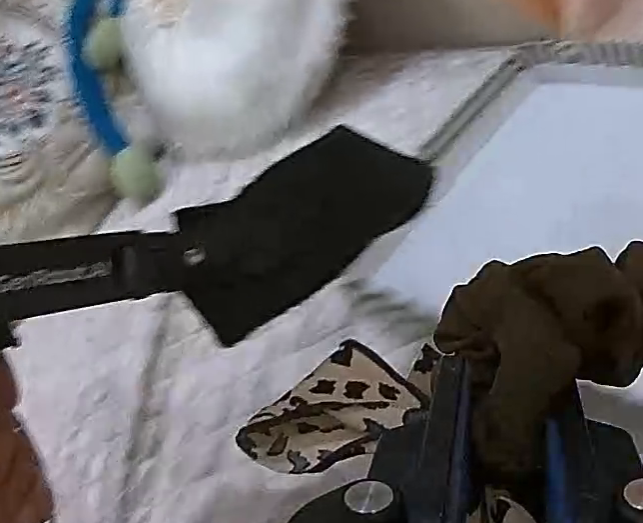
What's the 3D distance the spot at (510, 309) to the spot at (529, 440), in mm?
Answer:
approx. 28 mm
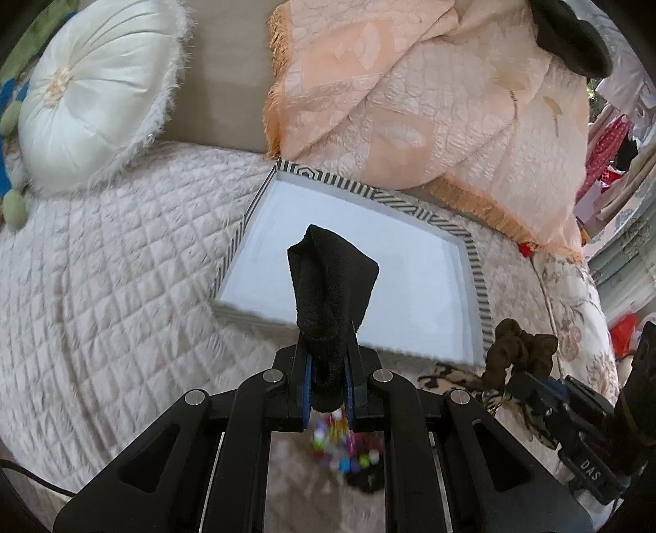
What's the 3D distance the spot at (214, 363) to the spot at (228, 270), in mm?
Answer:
approx. 90 mm
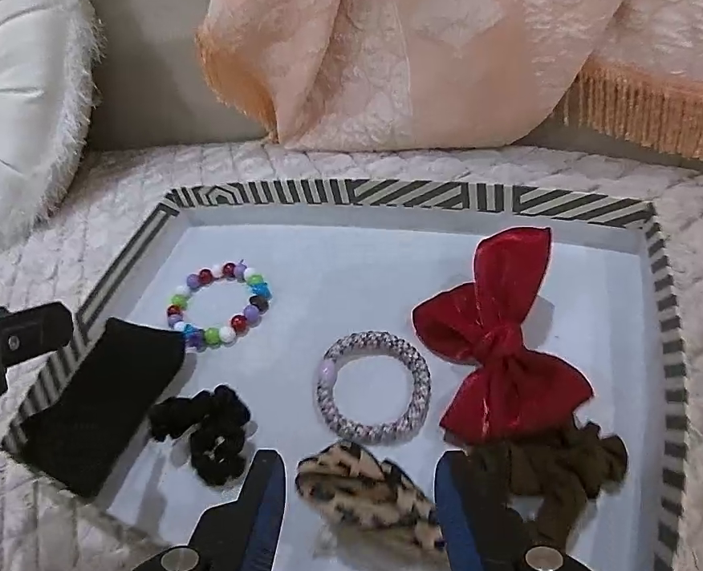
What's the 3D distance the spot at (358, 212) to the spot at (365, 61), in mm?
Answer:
approx. 139 mm
